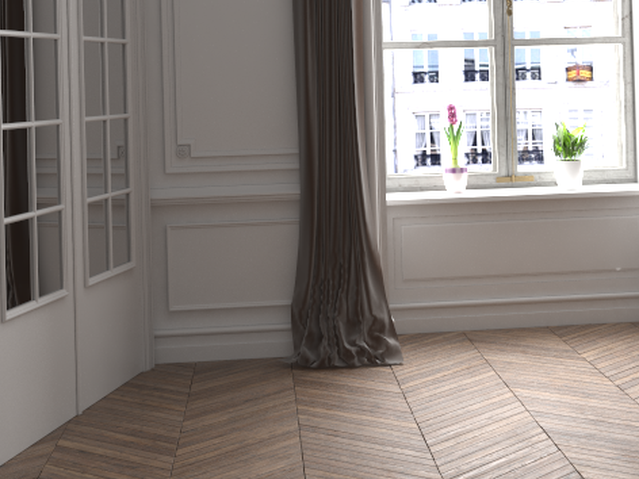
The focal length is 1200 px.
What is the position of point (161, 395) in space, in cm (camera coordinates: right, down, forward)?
(-66, 64, 523)

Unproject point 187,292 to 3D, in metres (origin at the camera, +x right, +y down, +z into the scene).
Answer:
(-0.62, 0.24, 5.80)

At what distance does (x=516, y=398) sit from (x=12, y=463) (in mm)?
1933

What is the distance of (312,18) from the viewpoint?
220 inches

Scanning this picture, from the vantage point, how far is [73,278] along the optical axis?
4.92 m

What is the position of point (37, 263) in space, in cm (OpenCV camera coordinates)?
(-104, 8, 458)

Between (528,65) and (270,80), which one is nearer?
(270,80)

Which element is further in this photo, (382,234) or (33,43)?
(382,234)

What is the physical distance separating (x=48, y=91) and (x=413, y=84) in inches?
197

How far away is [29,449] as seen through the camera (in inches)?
179

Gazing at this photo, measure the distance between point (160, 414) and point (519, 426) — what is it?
1.42 m

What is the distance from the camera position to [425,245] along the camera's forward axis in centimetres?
619

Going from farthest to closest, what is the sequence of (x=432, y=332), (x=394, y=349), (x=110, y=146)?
1. (x=432, y=332)
2. (x=394, y=349)
3. (x=110, y=146)

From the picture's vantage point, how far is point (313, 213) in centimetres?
565

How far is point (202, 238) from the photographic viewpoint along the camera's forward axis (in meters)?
5.77

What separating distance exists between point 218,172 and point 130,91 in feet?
2.00

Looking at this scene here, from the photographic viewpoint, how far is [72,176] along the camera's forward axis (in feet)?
16.0

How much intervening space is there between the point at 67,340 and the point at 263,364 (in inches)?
44.1

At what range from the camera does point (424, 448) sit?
14.2 ft

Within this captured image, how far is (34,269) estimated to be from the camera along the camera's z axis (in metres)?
4.57

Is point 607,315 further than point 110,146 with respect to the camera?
Yes

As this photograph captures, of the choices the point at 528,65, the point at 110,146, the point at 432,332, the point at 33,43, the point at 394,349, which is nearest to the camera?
the point at 33,43

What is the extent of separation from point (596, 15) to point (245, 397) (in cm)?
529
